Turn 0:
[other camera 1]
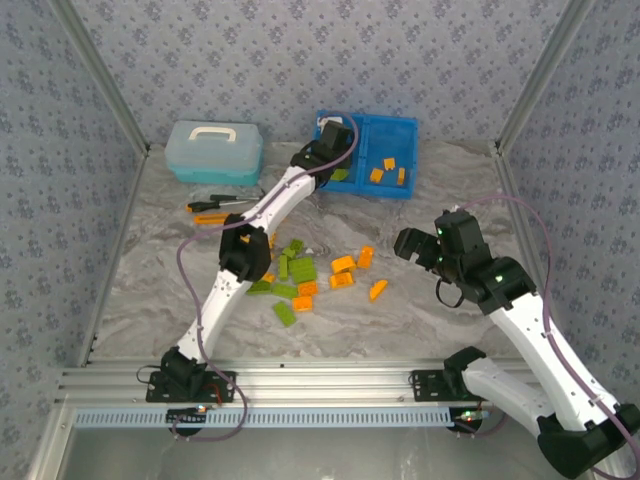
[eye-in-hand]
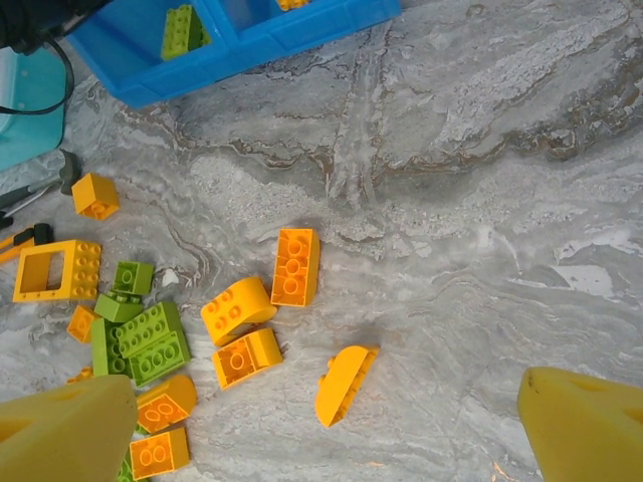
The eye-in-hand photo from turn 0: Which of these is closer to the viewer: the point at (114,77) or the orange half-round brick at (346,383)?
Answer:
The orange half-round brick at (346,383)
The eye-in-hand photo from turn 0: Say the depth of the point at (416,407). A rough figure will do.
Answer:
286 mm
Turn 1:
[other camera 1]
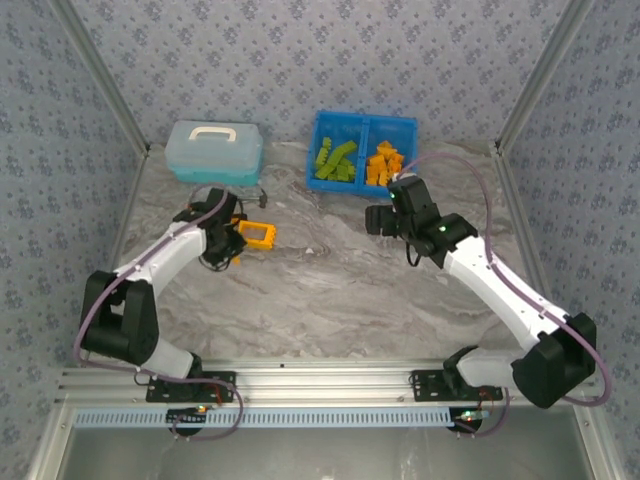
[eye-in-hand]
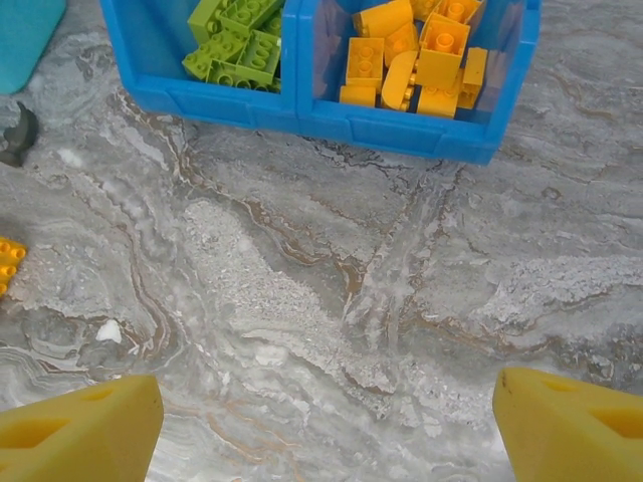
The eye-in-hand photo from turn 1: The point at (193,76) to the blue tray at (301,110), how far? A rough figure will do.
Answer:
146 mm
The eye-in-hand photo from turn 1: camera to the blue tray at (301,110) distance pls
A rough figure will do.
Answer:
300 mm
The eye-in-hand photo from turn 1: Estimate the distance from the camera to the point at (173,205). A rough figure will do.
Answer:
347 mm
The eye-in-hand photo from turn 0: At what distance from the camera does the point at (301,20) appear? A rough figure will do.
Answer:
330 mm
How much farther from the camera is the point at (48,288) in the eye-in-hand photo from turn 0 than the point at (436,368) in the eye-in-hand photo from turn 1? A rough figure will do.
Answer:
192 mm
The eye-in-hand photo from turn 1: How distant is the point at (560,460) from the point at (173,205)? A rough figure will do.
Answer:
335 mm
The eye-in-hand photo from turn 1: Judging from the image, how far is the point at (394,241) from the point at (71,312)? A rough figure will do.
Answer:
272 mm
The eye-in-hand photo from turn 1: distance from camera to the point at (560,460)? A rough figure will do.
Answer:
70 mm
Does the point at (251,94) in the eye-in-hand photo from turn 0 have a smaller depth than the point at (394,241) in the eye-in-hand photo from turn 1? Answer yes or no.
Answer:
No
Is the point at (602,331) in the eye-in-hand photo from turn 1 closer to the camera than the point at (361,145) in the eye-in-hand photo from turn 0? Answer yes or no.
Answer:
Yes
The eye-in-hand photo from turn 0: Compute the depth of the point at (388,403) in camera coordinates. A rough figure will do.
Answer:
294 mm
